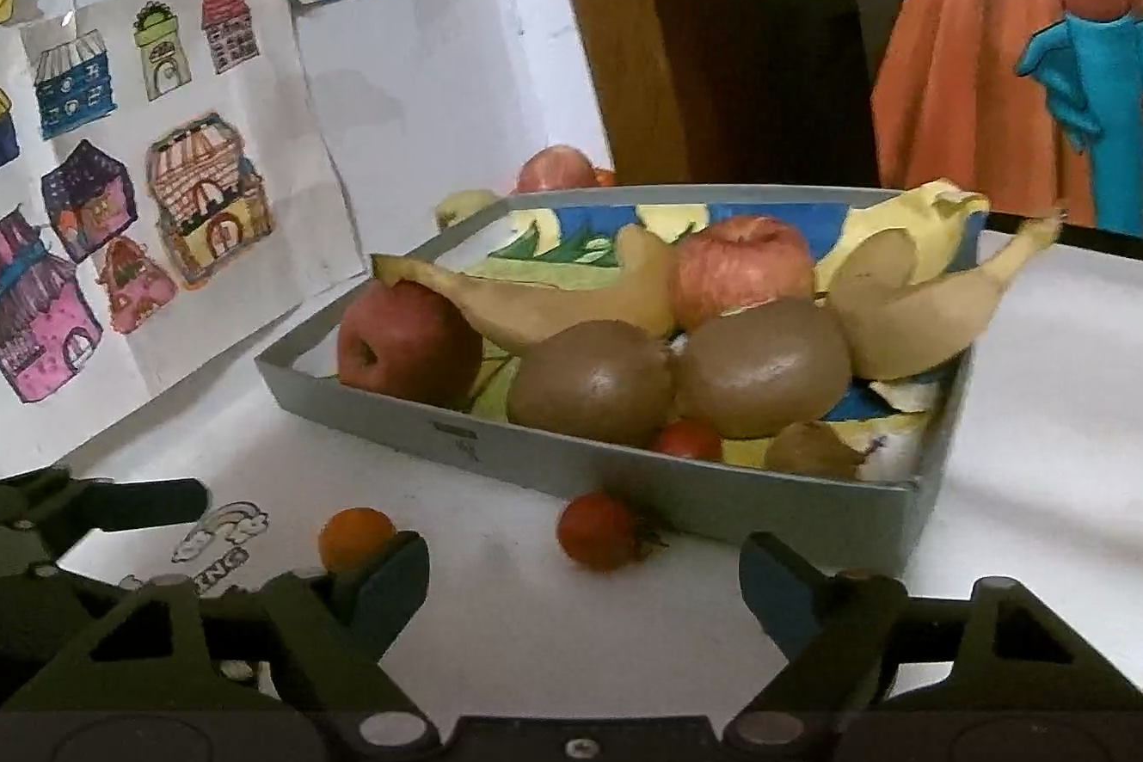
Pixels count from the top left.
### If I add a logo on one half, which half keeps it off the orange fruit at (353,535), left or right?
Right.

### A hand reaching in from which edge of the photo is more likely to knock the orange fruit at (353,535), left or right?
Left.

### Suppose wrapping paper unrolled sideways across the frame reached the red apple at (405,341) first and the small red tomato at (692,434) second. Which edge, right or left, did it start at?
Left.

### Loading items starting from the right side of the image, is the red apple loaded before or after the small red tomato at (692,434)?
After.

